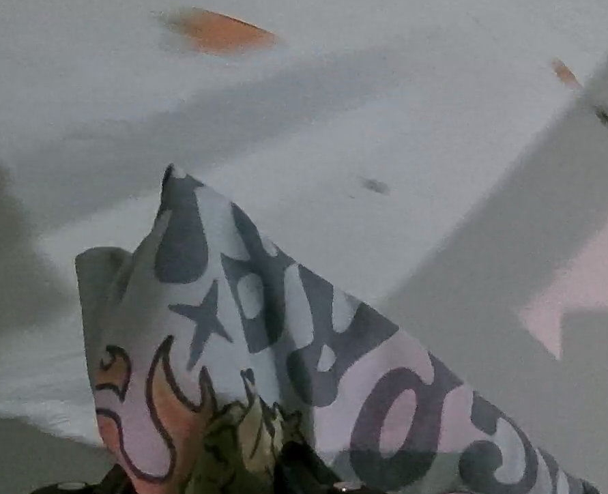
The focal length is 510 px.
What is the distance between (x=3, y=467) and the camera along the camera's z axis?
0.422 m

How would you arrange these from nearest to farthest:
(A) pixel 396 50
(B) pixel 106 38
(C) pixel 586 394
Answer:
(B) pixel 106 38, (A) pixel 396 50, (C) pixel 586 394

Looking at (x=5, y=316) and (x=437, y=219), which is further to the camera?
(x=437, y=219)

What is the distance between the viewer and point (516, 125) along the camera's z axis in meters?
0.680

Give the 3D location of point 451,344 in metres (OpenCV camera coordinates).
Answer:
(0.211, 0.131, 0.694)

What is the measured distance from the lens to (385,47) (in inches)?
17.95

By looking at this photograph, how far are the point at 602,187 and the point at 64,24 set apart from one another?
70.9 centimetres

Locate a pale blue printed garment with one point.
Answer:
(281,340)

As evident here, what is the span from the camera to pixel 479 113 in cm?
61.5

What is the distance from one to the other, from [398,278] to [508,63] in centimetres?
35.3

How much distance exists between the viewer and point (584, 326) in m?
0.638

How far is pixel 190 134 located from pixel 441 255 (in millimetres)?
455

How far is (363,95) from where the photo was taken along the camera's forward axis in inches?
18.88

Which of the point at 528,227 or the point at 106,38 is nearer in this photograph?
the point at 106,38

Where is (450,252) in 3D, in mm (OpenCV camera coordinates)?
(214, 3, 724)

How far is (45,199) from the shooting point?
0.329 m

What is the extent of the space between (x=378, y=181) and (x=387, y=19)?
0.645 ft

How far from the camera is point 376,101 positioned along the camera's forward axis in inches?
19.44
